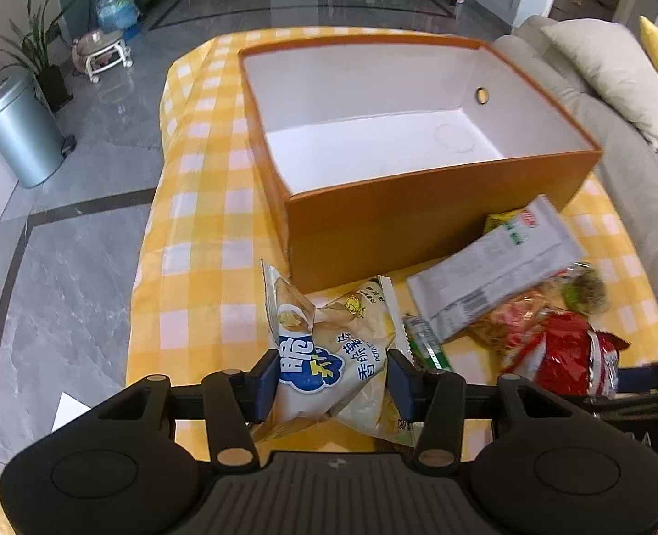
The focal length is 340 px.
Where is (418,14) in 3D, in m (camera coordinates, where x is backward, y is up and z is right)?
(-1.790, 1.709, 0.588)

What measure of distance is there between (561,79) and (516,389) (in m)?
0.890

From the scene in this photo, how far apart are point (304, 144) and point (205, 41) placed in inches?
64.04

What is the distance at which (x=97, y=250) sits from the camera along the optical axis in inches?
30.38

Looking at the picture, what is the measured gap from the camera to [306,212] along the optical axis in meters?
0.188

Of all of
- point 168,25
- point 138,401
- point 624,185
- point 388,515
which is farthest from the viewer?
point 168,25

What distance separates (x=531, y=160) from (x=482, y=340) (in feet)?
0.489

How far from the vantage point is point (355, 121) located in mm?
392

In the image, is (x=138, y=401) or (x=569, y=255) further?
(x=569, y=255)

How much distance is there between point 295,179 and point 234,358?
188mm

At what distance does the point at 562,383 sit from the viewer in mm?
155

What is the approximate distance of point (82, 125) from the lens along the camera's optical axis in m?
1.076

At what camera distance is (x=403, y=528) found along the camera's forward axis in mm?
41

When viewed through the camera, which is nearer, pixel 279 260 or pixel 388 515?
pixel 388 515

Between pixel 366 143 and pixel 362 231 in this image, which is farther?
pixel 366 143

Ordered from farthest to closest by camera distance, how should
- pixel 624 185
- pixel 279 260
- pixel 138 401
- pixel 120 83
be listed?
1. pixel 120 83
2. pixel 624 185
3. pixel 279 260
4. pixel 138 401

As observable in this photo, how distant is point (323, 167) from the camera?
35.1cm

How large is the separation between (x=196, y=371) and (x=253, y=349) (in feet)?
0.160

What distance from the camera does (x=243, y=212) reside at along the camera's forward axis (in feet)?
1.029

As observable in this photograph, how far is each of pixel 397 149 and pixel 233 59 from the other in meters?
0.342

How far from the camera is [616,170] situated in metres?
0.477

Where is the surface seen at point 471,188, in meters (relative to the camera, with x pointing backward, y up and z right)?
(-0.216, 0.055, 0.097)

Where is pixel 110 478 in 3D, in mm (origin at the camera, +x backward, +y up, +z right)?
(-45, -38, -41)
